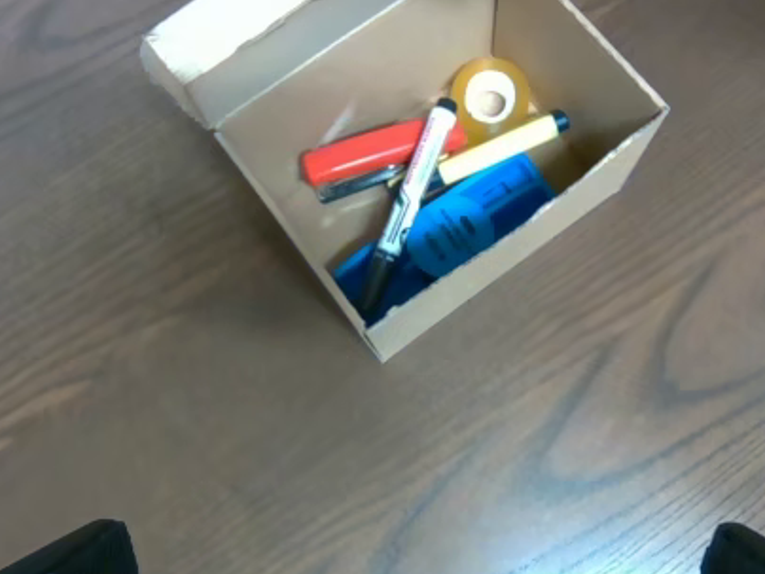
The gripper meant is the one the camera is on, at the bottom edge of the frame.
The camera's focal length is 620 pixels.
Tell me which way, left or right, the TCP should go for the blue magnetic whiteboard duster near (497, 197). Tell me briefly. -> Should be right.
Tell me which way, left or right, the TCP should go for the tape roll near (489, 91). Tell me briefly. -> Should be right.
How far past the fingertips, in the pointing direction, is the tape roll near (489, 91)? Tell me briefly. -> 36.1 cm more.
How far in the gripper's pointing direction does the blue magnetic whiteboard duster near (497, 197) lie beyond the fingertips? Tell me briefly. -> 30.6 cm forward.
